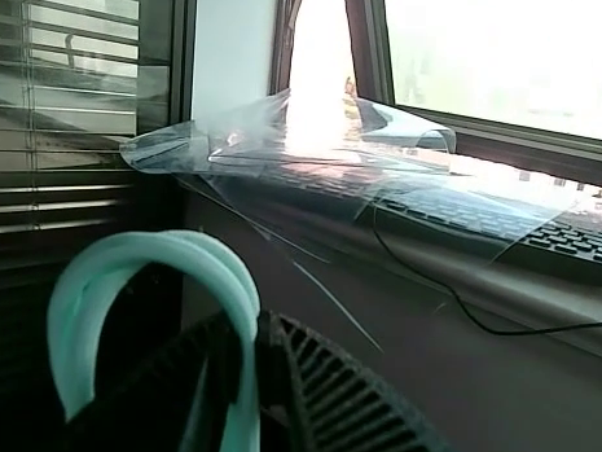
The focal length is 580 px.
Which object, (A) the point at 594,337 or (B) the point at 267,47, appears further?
(B) the point at 267,47

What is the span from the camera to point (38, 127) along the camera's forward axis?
700 millimetres

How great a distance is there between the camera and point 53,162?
0.720 m

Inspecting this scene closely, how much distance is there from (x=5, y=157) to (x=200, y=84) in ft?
0.881

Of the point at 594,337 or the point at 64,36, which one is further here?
the point at 64,36

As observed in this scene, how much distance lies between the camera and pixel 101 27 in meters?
0.715

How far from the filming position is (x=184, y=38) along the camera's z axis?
0.780 metres

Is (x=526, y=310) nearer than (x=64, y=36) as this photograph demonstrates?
Yes

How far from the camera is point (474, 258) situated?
0.557 meters

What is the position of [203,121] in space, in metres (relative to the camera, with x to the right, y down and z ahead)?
(-0.135, -0.145, 0.810)

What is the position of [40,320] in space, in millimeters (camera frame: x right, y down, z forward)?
(-337, 122, 754)

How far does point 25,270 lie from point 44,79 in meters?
0.234

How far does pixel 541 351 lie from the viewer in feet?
1.632

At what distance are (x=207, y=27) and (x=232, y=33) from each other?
0.135 feet

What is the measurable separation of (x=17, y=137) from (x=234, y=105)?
0.305 metres

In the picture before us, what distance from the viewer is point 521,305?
50.2 cm

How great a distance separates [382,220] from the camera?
1.981 ft

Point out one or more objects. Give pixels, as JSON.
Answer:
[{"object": "strap", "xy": [167, 249]}]
